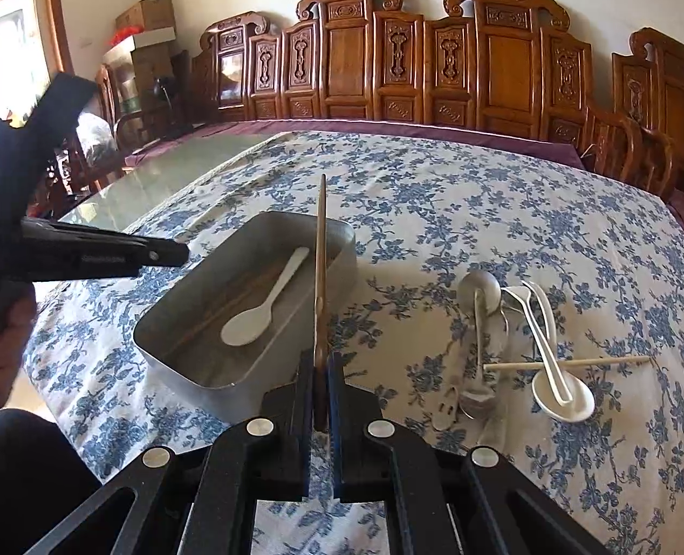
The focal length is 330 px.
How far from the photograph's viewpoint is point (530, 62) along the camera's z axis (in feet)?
3.063

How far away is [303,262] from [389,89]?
1215 millimetres

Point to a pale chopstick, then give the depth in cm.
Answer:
(570, 363), 22.1 cm

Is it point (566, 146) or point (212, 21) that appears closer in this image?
point (566, 146)

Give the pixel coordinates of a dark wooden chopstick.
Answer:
[320, 263]

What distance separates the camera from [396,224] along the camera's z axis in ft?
1.370

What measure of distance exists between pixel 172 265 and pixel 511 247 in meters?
0.361

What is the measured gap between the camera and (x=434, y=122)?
123.2 centimetres

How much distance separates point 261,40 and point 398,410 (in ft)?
5.990

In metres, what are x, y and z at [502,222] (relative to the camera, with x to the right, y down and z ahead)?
(0.217, -0.074, 0.408)

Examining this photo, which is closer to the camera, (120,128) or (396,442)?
(396,442)

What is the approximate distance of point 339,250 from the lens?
13.77 inches

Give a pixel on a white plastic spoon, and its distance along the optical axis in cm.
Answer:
(262, 309), 31.0 cm

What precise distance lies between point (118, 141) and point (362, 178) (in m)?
1.599

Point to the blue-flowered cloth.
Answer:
(484, 220)

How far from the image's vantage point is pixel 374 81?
1.263 meters

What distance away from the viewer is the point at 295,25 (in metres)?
1.270

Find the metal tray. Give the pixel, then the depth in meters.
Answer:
(236, 392), 0.196 meters

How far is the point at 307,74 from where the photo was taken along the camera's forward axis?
137.4 cm

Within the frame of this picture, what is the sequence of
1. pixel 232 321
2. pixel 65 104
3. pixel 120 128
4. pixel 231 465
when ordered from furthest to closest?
1. pixel 120 128
2. pixel 232 321
3. pixel 65 104
4. pixel 231 465

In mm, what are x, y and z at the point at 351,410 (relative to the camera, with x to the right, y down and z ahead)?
(3, 37, 89)

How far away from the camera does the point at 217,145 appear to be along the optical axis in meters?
0.837
